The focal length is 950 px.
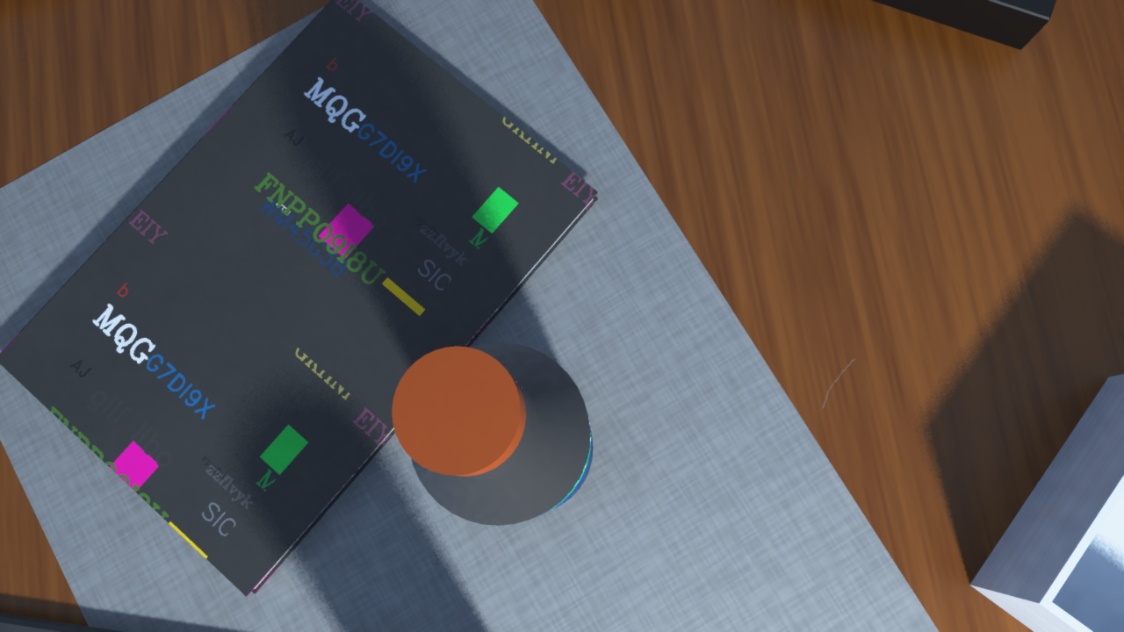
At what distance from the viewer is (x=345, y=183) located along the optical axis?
46.3 cm

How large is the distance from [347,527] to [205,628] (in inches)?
3.13

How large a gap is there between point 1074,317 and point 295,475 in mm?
373

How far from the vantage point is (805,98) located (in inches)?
18.64

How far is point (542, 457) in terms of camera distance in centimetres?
27.9

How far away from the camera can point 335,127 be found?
1.535 ft

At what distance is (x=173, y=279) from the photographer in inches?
18.01

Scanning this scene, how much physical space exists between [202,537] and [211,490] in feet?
0.071

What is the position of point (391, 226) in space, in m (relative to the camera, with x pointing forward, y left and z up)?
(0.458, 0.082, 0.043)

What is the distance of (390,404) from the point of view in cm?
44.3

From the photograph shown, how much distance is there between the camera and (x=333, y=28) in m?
0.477

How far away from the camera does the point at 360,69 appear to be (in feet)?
1.551

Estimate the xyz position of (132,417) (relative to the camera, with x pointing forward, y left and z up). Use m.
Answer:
(0.446, 0.202, -0.048)

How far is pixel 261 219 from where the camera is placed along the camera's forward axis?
0.461 meters

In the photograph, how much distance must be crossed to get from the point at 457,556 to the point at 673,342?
14.3 cm

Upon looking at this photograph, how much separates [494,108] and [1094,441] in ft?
1.037

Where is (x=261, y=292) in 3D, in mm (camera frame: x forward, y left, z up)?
(455, 144, 11)

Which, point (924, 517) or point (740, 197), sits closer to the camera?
point (924, 517)

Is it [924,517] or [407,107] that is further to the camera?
[407,107]

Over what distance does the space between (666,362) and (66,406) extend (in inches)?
11.22
